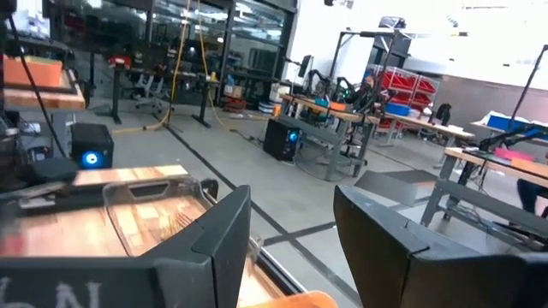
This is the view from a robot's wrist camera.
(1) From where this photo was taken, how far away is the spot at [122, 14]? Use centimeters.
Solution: 417.3
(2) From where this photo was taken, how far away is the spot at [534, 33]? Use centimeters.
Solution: 438.1
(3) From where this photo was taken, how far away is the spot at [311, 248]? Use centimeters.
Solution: 201.9
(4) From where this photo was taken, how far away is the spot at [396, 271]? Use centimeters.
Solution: 6.6
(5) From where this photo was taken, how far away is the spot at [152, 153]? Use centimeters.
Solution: 306.8
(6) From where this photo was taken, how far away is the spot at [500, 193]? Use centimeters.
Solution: 268.4
